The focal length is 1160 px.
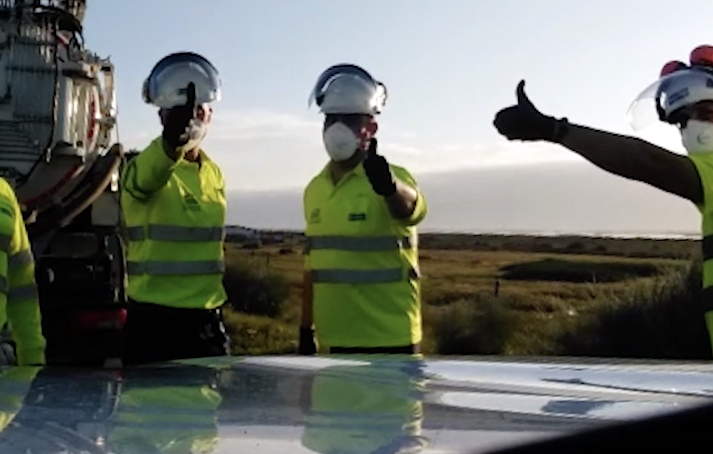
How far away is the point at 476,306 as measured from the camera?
17.0 metres

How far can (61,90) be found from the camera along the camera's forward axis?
29.4ft

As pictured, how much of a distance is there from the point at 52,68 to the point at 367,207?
4538 mm

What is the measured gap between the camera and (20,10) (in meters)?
9.09

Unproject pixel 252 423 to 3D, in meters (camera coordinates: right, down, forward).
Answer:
(-0.16, 0.31, 1.83)

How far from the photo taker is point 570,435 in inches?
63.1

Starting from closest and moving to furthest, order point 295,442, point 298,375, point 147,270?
point 295,442 → point 298,375 → point 147,270

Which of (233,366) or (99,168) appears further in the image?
(99,168)

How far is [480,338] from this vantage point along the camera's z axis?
15.7 meters

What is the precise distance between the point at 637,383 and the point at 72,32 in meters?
8.14

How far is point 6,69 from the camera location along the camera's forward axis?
8.89 meters

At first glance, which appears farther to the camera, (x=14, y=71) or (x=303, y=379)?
(x=14, y=71)

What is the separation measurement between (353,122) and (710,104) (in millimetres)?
2151

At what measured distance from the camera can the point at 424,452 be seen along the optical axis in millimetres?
1563

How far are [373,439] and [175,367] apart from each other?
3.96ft

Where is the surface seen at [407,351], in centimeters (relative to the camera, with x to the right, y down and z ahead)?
(23, 57, 536)

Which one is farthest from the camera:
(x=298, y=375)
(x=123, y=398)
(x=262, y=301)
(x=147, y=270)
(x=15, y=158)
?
(x=262, y=301)

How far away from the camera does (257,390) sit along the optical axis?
230 centimetres

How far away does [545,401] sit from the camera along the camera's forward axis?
198 cm

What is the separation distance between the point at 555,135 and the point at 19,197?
6461mm

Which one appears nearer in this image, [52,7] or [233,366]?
[233,366]

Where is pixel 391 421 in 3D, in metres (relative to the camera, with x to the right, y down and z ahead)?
(0.05, 0.30, 1.81)

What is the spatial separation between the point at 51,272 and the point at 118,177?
101 centimetres
